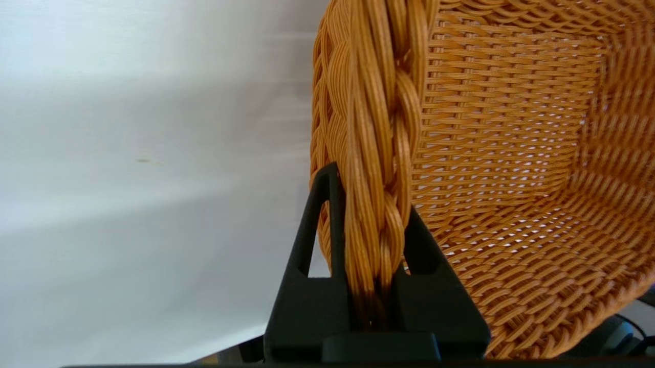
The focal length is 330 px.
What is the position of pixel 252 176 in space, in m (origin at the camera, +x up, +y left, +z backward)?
(0.006, 0.044, -0.180)

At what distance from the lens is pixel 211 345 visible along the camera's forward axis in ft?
0.657

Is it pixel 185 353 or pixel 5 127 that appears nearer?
pixel 5 127

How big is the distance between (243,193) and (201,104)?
51 millimetres

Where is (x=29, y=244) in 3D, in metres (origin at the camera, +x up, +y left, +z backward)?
(-0.023, 0.126, -0.136)

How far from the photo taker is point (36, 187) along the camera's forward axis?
0.132m

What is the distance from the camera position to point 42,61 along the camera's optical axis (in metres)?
0.121

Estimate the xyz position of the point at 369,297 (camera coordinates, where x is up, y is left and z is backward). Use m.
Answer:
(-0.025, -0.009, -0.077)

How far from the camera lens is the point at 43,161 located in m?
0.130

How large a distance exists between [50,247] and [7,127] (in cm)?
5.2

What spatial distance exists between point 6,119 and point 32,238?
0.161ft

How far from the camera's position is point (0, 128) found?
121 millimetres

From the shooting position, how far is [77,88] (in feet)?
0.422

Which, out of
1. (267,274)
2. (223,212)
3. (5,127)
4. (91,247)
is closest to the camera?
(5,127)

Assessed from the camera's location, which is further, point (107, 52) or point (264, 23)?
point (264, 23)

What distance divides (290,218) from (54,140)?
0.117 m

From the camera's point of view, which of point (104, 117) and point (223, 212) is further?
point (223, 212)

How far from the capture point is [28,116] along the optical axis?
4.87 inches

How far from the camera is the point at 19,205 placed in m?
0.131

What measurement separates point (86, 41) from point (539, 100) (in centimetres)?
25.6

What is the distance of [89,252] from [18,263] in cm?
2.4

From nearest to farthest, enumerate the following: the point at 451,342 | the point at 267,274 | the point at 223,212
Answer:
the point at 451,342 < the point at 223,212 < the point at 267,274

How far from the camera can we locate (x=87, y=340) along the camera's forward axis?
0.527 ft
